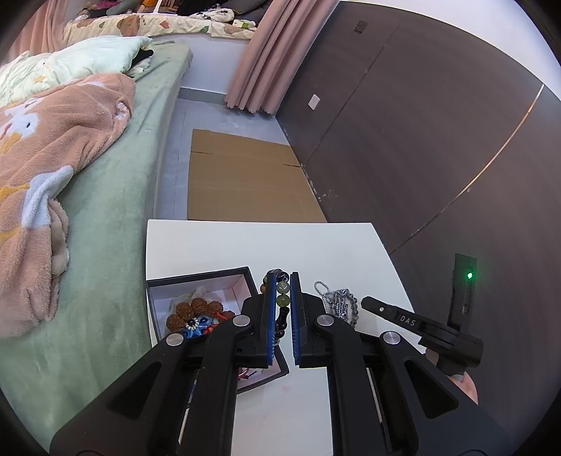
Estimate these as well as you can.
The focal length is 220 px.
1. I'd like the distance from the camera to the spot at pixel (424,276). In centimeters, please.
64.4
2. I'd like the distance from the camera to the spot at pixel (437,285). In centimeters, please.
59.3
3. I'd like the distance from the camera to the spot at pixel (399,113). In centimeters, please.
72.6
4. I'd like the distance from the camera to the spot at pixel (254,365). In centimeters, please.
6.3
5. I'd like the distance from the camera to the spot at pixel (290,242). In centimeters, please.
34.1
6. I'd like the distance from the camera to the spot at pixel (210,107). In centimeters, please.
138.9
